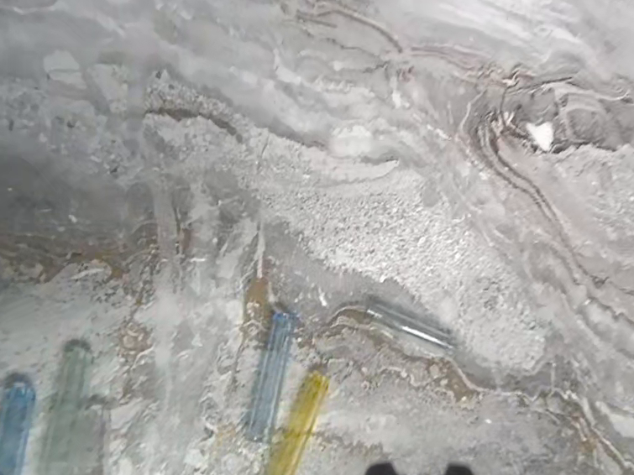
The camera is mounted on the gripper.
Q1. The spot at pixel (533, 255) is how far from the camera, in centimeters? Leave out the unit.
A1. 30.1

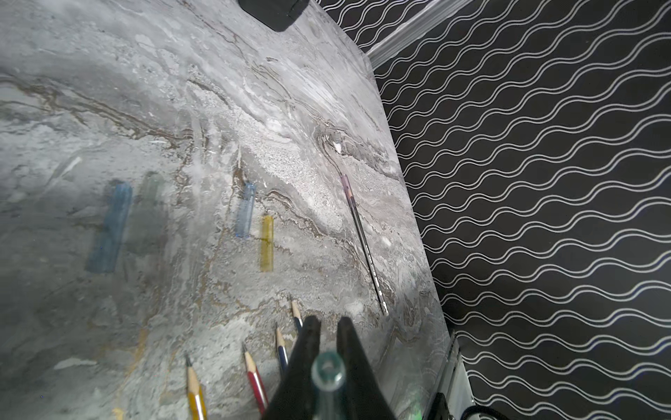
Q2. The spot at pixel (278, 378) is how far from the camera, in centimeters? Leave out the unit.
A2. 18.5

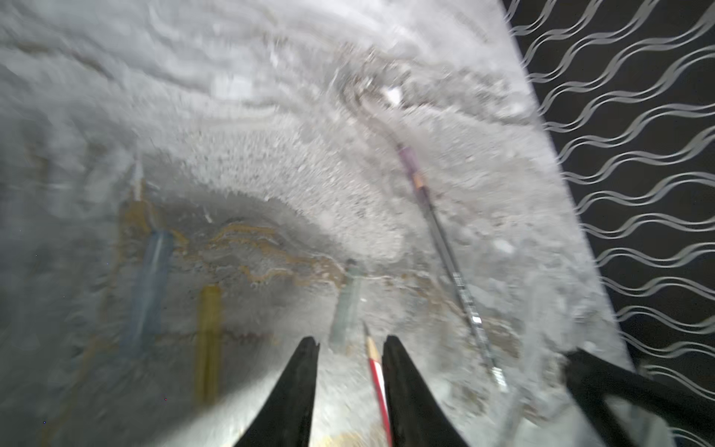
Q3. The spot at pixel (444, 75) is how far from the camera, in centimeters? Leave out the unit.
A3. 25.7

